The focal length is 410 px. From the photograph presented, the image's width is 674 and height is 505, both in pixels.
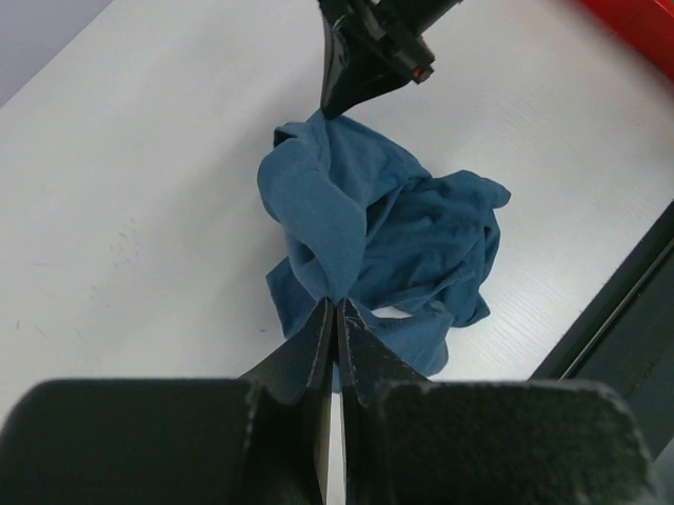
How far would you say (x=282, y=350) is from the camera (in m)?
0.096

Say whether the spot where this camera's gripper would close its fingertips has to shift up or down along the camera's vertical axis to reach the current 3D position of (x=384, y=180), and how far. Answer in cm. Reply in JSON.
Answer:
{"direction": "up", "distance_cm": 9.2}

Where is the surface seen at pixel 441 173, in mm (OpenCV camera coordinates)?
(124, -105, 506)

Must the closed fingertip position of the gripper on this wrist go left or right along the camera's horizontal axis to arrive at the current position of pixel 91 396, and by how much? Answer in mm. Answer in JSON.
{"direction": "left", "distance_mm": 19}

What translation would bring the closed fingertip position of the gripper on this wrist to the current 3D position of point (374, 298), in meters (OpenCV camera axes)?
(0.038, 0.024, 0.290)

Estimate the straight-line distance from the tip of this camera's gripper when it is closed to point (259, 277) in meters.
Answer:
0.353

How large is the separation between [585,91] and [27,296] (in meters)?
0.730

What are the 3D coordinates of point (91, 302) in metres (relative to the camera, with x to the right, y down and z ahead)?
(-0.295, 0.051, 0.485)

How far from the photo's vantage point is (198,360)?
0.480 meters

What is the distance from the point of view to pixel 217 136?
1.661ft

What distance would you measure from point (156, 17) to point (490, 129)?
0.446 metres

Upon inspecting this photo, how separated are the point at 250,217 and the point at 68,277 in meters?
0.227

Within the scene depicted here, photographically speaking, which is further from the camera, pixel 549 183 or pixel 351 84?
pixel 549 183

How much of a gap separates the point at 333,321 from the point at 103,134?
0.510m

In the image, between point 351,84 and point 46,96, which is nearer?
point 351,84

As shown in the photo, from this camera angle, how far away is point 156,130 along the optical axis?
50.6 centimetres

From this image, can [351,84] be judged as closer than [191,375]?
Yes

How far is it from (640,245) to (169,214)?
0.575m

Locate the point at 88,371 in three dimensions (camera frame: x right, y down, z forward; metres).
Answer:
(-0.294, 0.132, 0.478)

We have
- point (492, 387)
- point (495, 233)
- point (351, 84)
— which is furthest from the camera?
point (495, 233)

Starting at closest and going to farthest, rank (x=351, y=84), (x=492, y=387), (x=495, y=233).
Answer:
(x=492, y=387), (x=351, y=84), (x=495, y=233)

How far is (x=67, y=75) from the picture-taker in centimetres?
51.1

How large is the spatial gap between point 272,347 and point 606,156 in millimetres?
473

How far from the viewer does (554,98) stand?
1.700 ft

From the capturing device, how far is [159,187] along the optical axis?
0.499 meters

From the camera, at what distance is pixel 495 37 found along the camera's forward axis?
52.6 cm

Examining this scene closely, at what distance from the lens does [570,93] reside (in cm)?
51.9
